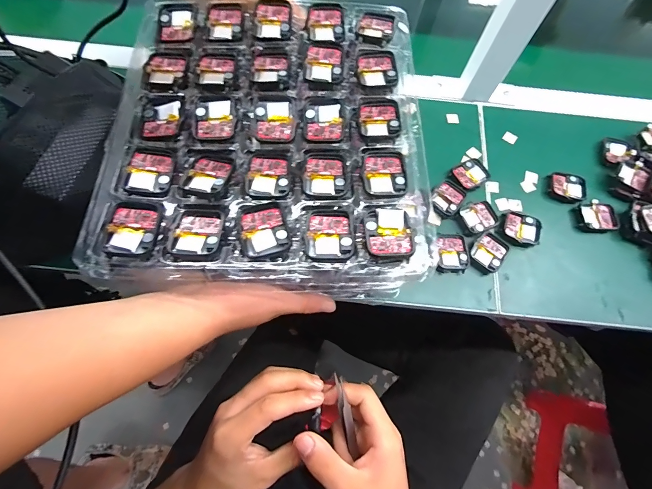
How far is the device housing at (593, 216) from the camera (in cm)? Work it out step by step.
Edges: (575, 216), (616, 216)
Physical size ≈ 5.2 cm
Apparent size = 616 − 575 = 41 px
Focal length ≈ 320 px
Depth = focal length × physical size / apparent size = 320 × 5.2 / 41 = 40.6 cm
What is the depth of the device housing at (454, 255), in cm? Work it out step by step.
Edges: (452, 234), (452, 272)
Physical size ≈ 4.4 cm
Apparent size = 272 − 234 = 38 px
Depth = focal length × physical size / apparent size = 320 × 4.4 / 38 = 37.1 cm
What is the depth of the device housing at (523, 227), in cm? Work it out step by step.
Edges: (499, 229), (541, 229)
Physical size ≈ 5.1 cm
Apparent size = 541 − 499 = 42 px
Depth = focal length × physical size / apparent size = 320 × 5.1 / 42 = 38.9 cm
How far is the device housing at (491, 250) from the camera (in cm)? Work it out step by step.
Edges: (498, 237), (479, 269)
Physical size ≈ 4.3 cm
Apparent size = √((498 − 479)² + (269 − 237)²) = 37 px
Depth = focal length × physical size / apparent size = 320 × 4.3 / 37 = 37.2 cm
